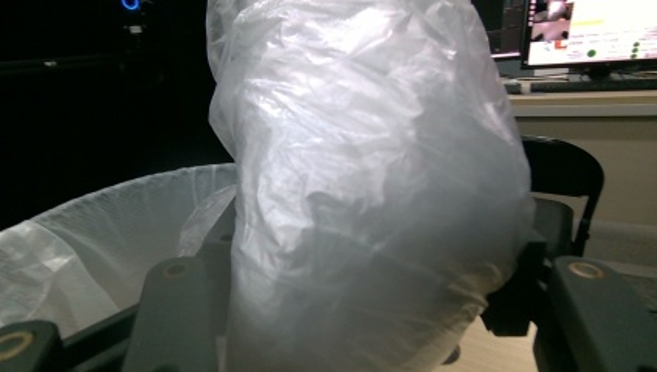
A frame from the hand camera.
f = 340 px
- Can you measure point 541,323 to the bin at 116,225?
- roughly 34.0 centimetres
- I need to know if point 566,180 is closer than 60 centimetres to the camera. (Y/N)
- N
